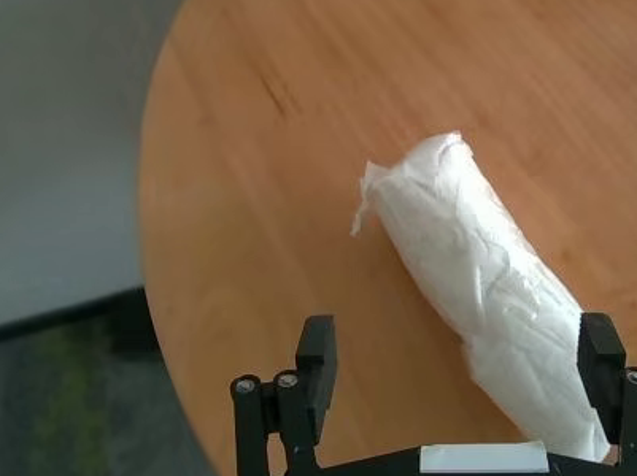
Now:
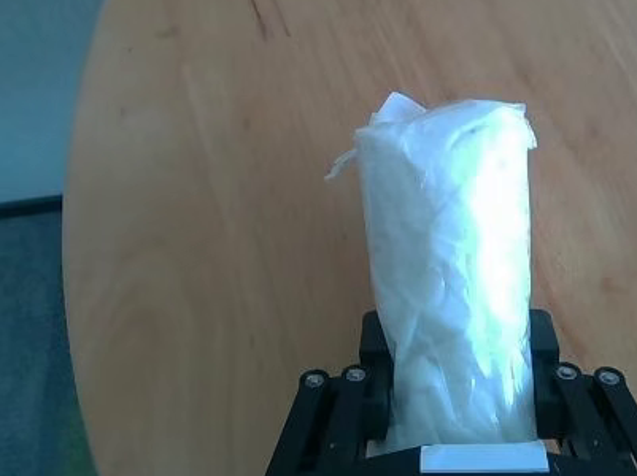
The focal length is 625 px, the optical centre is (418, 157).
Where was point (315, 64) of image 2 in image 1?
[326, 131]
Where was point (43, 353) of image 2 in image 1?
out of view
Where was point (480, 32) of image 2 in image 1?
[446, 95]
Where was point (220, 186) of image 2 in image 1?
[268, 228]
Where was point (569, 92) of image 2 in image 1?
[516, 130]
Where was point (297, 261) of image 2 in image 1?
[339, 273]
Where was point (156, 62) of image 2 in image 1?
[199, 143]
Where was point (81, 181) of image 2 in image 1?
[153, 239]
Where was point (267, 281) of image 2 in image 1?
[318, 291]
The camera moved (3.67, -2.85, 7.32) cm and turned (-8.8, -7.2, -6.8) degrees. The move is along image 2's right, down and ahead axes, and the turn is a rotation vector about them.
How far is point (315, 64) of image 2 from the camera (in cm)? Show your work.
Same point in image 1: (326, 131)
Lens distortion: small
With the camera's turn undone = (326, 131) rotated by (8.8, 7.2, 6.8) degrees = (414, 28)
Disparity in x = 414 - 315 = 99 px
Pixels from centre = 414 - 418 = -4 px
Depth = (focal length · move right - pixels from centre · move ahead) / disparity = (625 · 3.67 - (-4) · 7.32) / 99 = (2293.75 - (-29.28)) / 99 = 2323.03 / 99 = 23.5 cm
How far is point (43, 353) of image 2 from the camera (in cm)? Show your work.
Same point in image 1: out of view, so can't triangulate
Estimated depth ≈ 95.7 cm
